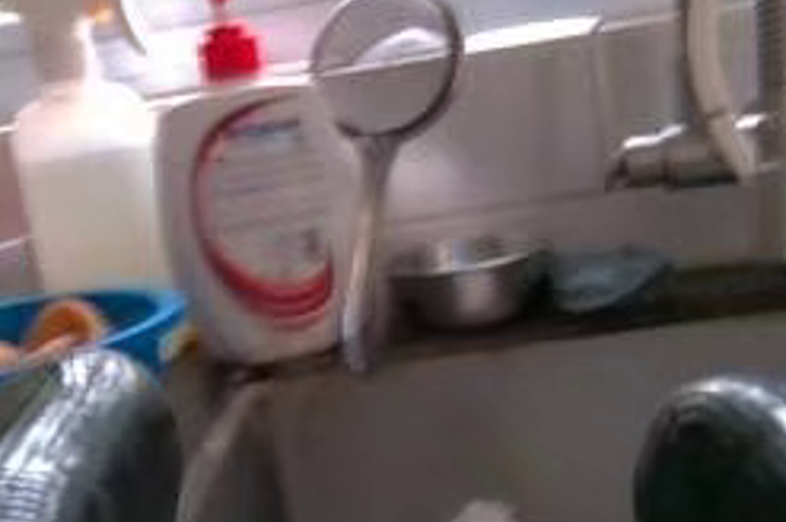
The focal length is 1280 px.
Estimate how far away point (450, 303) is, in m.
0.611
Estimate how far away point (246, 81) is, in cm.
60.3
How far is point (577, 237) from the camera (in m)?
0.647
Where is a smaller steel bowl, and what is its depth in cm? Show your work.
Location: (463, 284)
Edges: (393, 283), (539, 283)
Size in the image = 539 − 393 = 146 px
Actual size ≈ 7.0 cm
Depth = focal length × actual size ÷ size in the image = 1280 × 7.0 ÷ 146 = 61.4 cm
